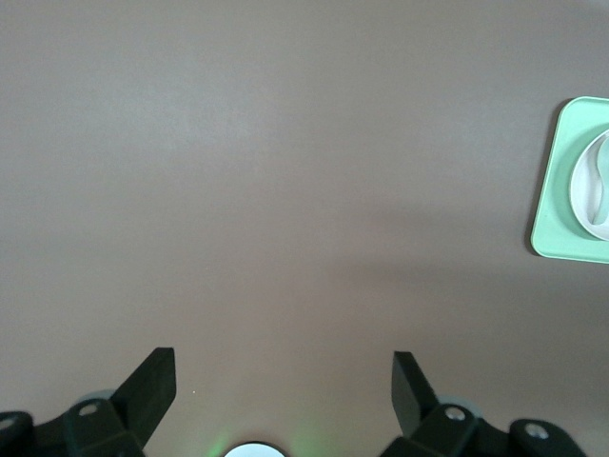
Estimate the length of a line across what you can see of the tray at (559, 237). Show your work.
Physical size ~ 26.2 cm
Opposite edges: (569, 103), (569, 259)
Size in the image = 259 - 103 = 156 px
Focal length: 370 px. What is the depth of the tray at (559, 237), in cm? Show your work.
Distance from the camera = focal length * physical size / size in the image = 370 * 26.2 / 156 = 62.1 cm
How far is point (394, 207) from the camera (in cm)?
62.7
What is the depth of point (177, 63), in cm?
58.5
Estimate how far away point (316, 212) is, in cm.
62.9
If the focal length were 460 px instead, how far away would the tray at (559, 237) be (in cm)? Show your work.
Distance from the camera = focal length * physical size / size in the image = 460 * 26.2 / 156 = 77.3 cm
